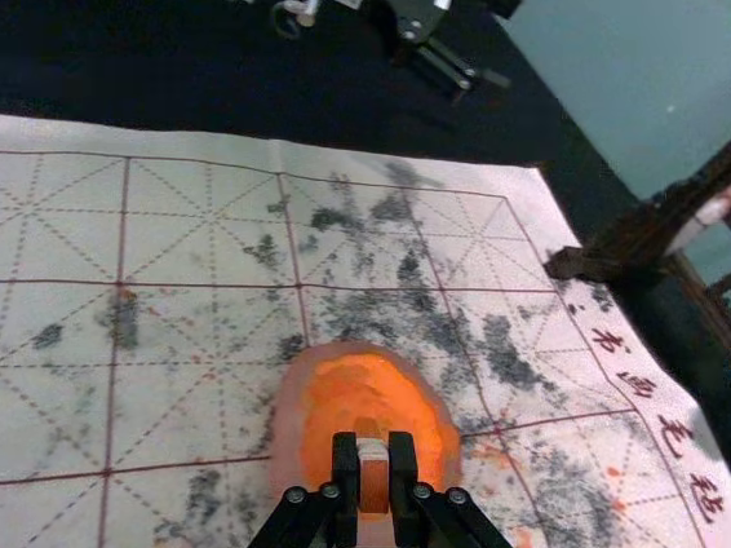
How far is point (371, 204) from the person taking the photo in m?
0.374

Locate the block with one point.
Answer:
[373, 481]

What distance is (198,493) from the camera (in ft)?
0.698

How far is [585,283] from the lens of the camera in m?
0.394

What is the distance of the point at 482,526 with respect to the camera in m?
0.121

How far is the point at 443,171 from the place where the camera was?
43.0 centimetres

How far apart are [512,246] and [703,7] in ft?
0.935

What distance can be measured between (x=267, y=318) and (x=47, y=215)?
136 millimetres

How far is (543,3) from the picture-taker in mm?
636

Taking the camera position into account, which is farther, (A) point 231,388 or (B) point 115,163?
(B) point 115,163

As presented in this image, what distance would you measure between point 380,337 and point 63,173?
0.213m

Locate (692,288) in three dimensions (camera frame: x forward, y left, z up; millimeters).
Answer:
(333, -211, -10)

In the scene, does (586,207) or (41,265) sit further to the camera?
(586,207)

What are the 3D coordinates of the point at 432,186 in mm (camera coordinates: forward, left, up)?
(412, -53, 70)

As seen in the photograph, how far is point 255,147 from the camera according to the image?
37.0 centimetres

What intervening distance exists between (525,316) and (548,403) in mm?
67

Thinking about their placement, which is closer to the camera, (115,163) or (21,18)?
(115,163)

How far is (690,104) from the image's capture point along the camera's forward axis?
18.16 inches
